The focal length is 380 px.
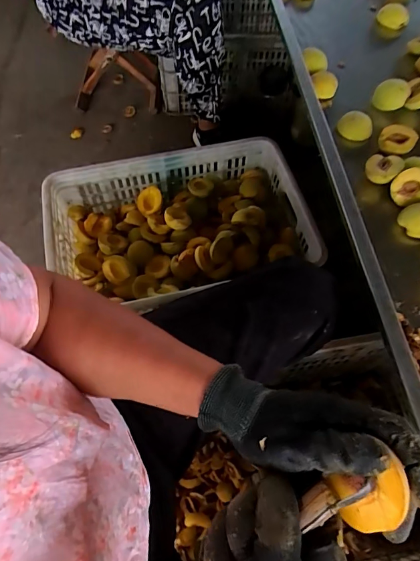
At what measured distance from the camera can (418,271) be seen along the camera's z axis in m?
0.57

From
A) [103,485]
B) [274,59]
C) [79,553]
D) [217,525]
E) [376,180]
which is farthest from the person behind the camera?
[274,59]

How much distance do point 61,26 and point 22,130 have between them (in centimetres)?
38.2

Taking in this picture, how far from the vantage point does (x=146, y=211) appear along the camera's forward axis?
838 millimetres

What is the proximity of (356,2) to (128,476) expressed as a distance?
102.8cm

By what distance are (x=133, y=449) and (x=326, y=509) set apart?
0.23 metres

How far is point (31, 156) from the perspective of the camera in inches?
46.88

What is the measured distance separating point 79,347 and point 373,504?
0.790 ft

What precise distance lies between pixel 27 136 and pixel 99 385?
1.11m

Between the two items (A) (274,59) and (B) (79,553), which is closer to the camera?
(B) (79,553)

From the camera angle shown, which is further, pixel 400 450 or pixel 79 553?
pixel 79 553

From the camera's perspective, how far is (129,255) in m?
0.81

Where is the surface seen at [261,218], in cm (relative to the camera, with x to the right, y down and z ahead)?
(10.6, -12.9, 78.5)

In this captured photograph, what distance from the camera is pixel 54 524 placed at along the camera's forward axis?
0.27 metres

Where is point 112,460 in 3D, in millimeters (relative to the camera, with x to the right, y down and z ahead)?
(-95, 174, 367)

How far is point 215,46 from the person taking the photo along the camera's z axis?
85.2 cm

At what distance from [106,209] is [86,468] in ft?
2.27

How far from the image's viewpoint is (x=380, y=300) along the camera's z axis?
0.48 meters

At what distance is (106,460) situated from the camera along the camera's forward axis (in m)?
0.36

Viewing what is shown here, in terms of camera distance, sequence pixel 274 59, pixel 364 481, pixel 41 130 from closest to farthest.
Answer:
pixel 364 481
pixel 274 59
pixel 41 130

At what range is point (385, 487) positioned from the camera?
8.71 inches

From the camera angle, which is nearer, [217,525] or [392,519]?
[392,519]

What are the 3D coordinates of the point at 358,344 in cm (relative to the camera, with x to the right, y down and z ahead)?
(24.8, 10.7, 63.1)
